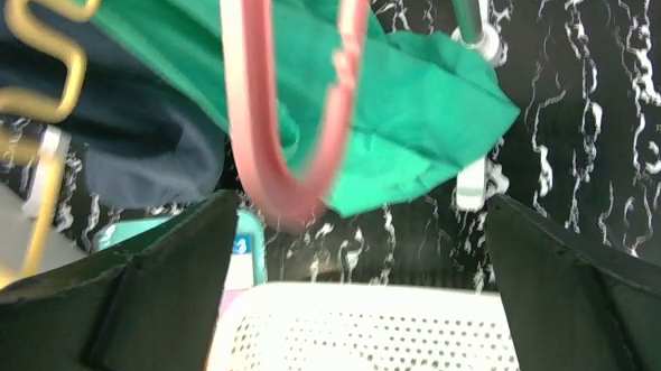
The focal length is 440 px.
Q1. The navy garment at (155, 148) is on the left or the right of the end effector?
A1. Left

Q2. What's the camera depth reading for the navy garment?
A2. 37 cm

